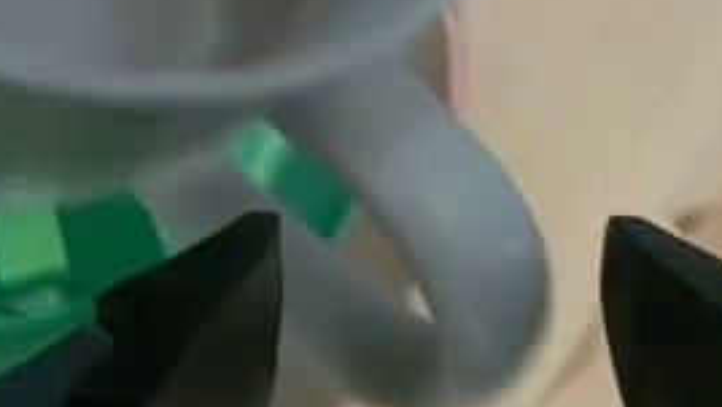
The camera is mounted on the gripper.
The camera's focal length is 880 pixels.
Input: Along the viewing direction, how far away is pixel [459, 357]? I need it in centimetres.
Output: 9.8cm
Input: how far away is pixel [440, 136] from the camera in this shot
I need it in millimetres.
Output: 92mm
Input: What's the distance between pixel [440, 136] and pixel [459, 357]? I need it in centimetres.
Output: 2.4cm
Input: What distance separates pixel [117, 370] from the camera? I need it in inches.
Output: 2.6in
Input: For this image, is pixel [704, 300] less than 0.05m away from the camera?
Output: no
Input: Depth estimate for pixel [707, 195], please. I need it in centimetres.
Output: 26.2cm
